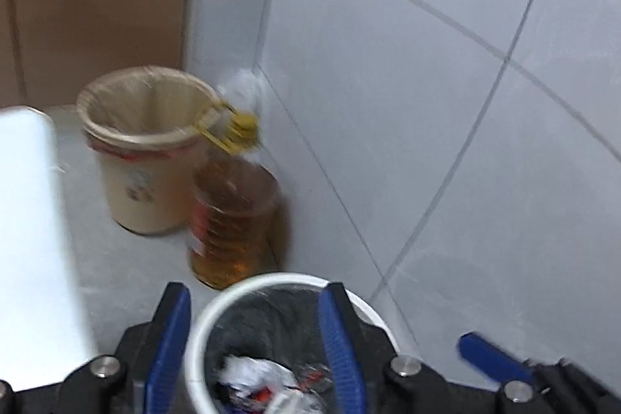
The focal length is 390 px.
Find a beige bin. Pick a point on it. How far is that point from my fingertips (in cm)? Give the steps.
Where the fingertips would meet: at (254, 291), depth: about 13.1 cm
Beige bin: at (139, 113), depth: about 82.6 cm
Ahead = object depth - fingertip depth = 82.6 - 13.1 = 69.5 cm
Right of the fingertips: about -25.7 cm
Down from the fingertips: about -20.4 cm
Distance = sqrt(ahead^2 + right^2 + down^2) = sqrt(69.5^2 + (-25.7)^2 + (-20.4)^2) = 76.9 cm
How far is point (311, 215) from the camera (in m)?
0.66
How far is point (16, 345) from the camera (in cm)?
18.0
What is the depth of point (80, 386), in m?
0.07
